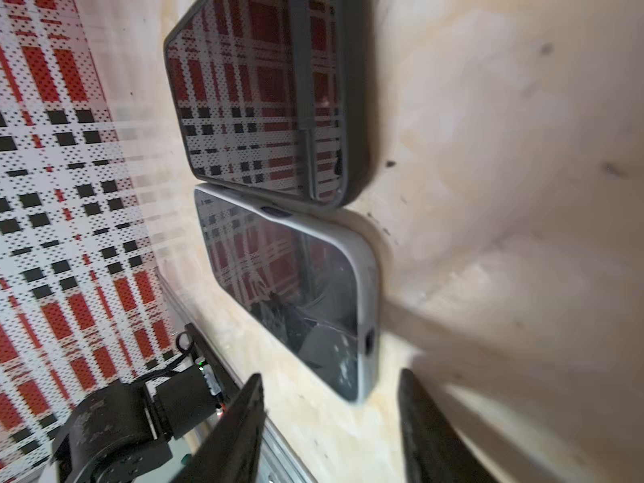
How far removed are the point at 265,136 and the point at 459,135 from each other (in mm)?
68

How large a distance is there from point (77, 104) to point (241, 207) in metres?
0.508

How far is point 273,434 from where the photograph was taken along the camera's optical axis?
9.94 inches

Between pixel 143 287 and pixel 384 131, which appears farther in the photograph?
pixel 143 287

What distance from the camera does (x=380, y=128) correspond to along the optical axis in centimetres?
7.6

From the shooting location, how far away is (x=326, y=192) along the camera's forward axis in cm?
8.4

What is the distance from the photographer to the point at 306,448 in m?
0.200

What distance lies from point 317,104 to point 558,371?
0.086m

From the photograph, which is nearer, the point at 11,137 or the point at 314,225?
the point at 314,225

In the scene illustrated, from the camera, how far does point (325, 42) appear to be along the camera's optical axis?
0.224 ft

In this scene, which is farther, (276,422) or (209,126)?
(276,422)

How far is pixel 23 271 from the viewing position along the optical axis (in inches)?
17.67

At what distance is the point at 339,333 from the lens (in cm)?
10.6

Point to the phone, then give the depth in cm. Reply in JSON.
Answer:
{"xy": [279, 284], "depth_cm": 13.1}

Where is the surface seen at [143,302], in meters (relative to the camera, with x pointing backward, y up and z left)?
(-0.575, -0.119, 0.373)

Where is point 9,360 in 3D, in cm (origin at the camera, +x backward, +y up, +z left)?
(-46.1, -18.2, 51.5)

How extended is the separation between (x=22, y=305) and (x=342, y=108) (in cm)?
64.3

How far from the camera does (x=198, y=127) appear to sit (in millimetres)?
147
